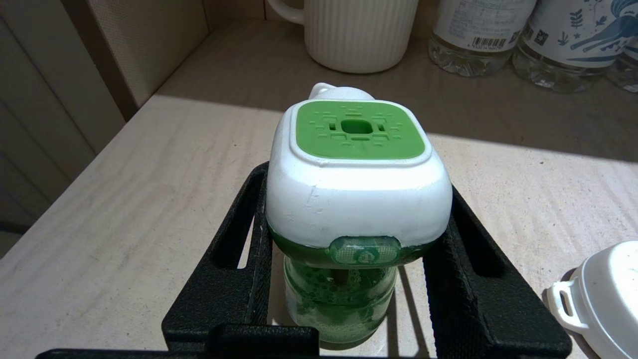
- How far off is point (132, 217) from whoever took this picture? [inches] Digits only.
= 6.8
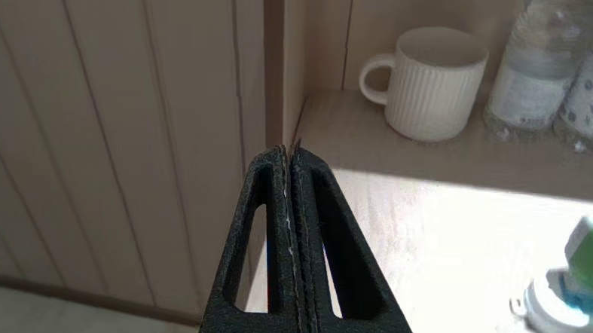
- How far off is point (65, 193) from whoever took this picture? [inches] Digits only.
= 37.9
